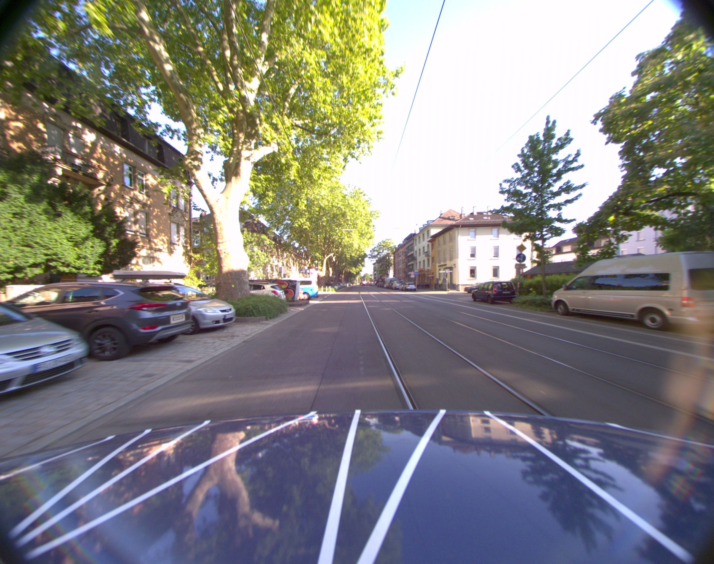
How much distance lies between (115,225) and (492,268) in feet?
134

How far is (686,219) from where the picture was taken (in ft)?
43.3

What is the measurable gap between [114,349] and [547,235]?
58.1 ft

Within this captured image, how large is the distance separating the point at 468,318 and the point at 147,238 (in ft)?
81.5

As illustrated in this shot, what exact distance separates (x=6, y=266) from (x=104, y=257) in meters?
3.58

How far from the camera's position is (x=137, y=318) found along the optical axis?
531 centimetres

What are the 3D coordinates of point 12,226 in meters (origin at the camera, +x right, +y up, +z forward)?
(-14.32, 2.41, 10.38)

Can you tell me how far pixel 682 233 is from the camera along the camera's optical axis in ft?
43.6

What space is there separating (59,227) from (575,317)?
22787 mm

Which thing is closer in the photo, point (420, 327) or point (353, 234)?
point (420, 327)

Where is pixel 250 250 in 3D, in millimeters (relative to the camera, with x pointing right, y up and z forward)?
(-14991, 4762, 34911)

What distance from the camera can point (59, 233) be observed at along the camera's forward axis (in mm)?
10635

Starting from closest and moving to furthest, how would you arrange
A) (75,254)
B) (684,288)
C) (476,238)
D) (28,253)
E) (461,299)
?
(684,288) → (28,253) → (75,254) → (461,299) → (476,238)

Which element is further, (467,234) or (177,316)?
(467,234)

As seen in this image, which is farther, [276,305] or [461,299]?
[461,299]

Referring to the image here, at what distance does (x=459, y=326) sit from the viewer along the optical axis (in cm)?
901

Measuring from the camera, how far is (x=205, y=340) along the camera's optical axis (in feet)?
25.1

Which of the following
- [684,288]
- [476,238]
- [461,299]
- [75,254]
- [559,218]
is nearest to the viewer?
[684,288]

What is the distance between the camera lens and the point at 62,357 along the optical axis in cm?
397

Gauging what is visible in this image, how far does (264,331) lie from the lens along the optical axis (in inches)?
361

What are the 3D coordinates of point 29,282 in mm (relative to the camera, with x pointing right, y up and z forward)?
(-17345, 115, 13231)

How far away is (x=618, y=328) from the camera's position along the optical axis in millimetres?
8640

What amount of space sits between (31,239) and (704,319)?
23.1 metres
